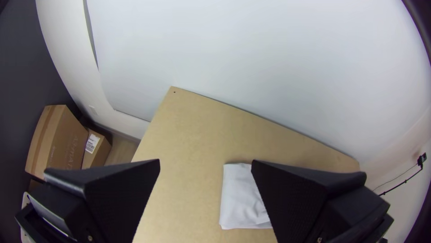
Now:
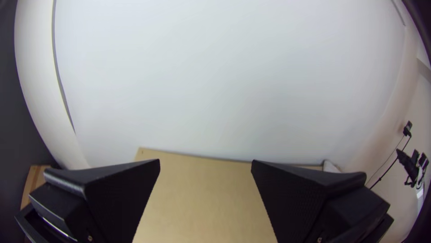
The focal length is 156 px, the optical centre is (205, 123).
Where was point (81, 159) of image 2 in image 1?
[102, 98]
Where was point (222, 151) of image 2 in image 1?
[262, 107]
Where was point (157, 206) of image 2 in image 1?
[183, 156]
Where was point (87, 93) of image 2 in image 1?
[119, 21]
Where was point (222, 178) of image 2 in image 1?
[256, 136]
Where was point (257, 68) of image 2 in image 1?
[323, 29]
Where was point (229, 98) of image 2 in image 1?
[288, 51]
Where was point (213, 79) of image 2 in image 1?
[276, 25]
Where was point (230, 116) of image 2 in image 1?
[283, 71]
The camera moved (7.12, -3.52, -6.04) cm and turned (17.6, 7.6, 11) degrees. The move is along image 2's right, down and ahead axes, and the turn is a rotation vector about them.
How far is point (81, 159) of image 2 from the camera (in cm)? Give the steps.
Same point in image 1: (102, 98)
Lens distortion: too large to triangulate
Depth ≈ 74.5 cm
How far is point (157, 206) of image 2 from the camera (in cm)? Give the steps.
Same point in image 1: (183, 156)
Lens distortion: too large to triangulate
Depth ≈ 44.6 cm
